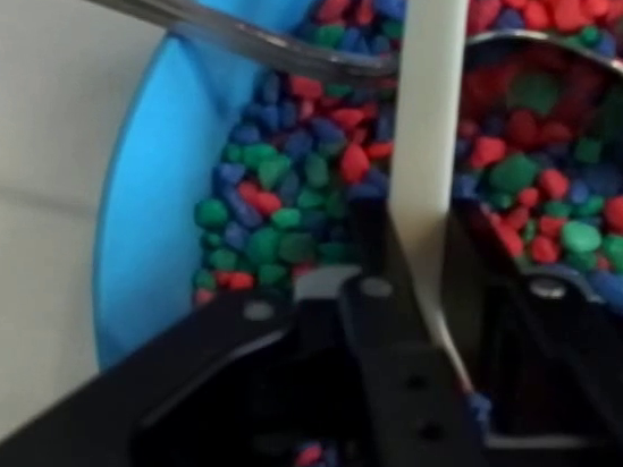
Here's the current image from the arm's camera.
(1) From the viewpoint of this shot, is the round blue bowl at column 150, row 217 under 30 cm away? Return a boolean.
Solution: true
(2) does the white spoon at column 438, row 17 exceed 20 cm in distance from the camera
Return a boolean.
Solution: false
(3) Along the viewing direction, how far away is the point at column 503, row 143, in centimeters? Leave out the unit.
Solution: 17.2
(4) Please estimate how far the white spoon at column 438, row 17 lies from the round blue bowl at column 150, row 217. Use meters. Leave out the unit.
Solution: 0.069
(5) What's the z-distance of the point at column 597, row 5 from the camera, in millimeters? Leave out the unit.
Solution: 165
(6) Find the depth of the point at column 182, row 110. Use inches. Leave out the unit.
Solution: 6.5
